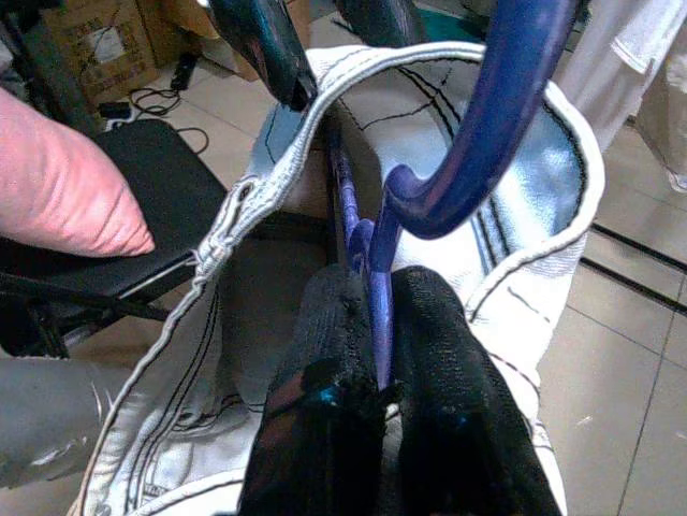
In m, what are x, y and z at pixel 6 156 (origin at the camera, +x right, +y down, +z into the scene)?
(-0.403, -0.117, 0.517)

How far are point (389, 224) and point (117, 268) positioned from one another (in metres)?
0.680

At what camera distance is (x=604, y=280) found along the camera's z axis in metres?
1.053

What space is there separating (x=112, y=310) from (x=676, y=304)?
3.855 feet

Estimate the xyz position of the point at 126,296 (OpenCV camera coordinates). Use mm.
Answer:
(-321, 62, 636)

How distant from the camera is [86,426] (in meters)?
0.385

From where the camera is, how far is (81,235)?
0.589 meters

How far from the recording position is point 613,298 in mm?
1023

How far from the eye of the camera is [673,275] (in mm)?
1060

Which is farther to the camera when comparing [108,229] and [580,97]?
[580,97]

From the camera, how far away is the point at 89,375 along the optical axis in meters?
0.424

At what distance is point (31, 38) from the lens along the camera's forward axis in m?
1.002

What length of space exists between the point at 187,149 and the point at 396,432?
83.7 centimetres

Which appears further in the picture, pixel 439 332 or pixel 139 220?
pixel 139 220

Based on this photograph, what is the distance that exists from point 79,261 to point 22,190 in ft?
0.523

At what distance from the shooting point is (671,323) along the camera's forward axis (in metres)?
0.985

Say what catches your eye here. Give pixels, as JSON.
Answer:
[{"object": "blue hanger", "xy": [472, 141]}]

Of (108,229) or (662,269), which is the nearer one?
(108,229)
